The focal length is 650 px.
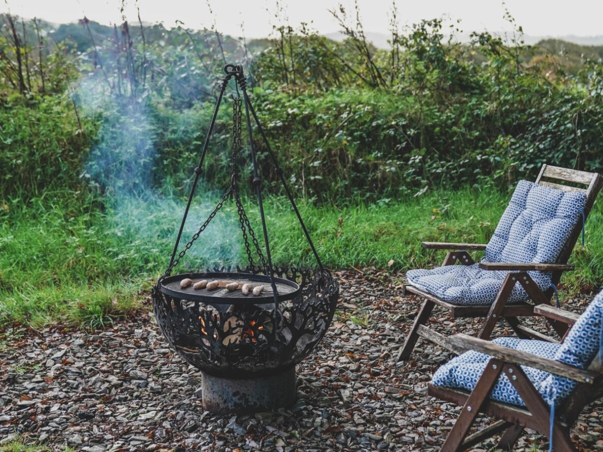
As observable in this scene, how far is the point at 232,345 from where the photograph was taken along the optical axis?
3126 millimetres

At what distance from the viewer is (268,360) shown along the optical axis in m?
3.17

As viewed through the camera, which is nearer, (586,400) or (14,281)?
(586,400)

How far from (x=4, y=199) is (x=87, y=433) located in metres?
4.88

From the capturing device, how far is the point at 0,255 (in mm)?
6197

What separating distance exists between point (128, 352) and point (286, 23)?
20.0ft

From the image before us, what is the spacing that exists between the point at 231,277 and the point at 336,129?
15.2 ft

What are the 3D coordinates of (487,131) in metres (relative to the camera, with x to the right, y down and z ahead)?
(2.39, -1.22, 8.17)

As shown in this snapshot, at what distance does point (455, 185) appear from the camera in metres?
7.64

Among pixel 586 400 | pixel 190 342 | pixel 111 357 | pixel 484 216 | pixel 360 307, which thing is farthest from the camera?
pixel 484 216

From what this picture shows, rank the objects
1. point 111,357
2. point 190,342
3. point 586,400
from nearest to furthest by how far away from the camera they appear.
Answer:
point 586,400 → point 190,342 → point 111,357

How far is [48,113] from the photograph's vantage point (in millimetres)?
8274

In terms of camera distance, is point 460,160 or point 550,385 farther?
point 460,160

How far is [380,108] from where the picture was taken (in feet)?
26.9

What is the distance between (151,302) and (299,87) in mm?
4698

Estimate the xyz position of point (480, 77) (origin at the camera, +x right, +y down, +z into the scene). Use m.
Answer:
(2.40, -1.99, 8.52)

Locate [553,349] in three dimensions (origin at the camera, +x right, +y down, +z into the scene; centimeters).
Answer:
(110, 54, 276)

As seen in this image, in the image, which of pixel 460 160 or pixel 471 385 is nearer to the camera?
pixel 471 385

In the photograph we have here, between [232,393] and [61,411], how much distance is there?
0.99 m

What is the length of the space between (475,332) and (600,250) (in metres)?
1.79

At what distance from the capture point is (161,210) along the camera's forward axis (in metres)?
7.25

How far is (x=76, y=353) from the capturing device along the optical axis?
4.38 meters

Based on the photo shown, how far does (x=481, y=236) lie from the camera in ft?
20.3
